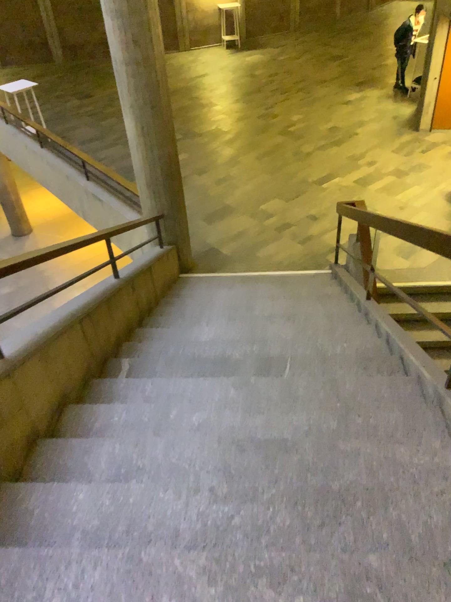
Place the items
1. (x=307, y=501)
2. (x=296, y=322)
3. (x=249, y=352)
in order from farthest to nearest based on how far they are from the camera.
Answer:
1. (x=296, y=322)
2. (x=249, y=352)
3. (x=307, y=501)

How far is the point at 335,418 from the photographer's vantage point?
2486 mm

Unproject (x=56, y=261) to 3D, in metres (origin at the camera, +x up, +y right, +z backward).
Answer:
(0.20, -1.00, -2.98)

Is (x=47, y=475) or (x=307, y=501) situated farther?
(x=47, y=475)

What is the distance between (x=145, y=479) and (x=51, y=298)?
4.46ft

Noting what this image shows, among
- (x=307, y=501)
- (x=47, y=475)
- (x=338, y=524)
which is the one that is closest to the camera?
(x=338, y=524)

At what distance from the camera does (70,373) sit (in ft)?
9.16

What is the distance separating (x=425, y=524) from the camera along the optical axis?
1747mm

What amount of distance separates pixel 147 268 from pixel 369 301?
79.9 inches

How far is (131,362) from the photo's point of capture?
3.43m

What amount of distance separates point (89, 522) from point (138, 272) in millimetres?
2828

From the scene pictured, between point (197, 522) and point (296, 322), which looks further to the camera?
point (296, 322)

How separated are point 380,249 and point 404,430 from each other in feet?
7.71

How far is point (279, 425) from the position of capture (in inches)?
95.7

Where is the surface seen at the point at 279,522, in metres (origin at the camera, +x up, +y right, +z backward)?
(-0.80, 0.19, -1.75)

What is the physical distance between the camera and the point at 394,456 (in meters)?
2.17

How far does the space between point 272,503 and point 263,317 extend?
254cm

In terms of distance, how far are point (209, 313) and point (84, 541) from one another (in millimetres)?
2944

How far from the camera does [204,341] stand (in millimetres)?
3805

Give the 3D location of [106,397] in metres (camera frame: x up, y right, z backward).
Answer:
(-0.58, -0.68, -2.84)

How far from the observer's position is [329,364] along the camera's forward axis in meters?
3.19

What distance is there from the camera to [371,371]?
119 inches
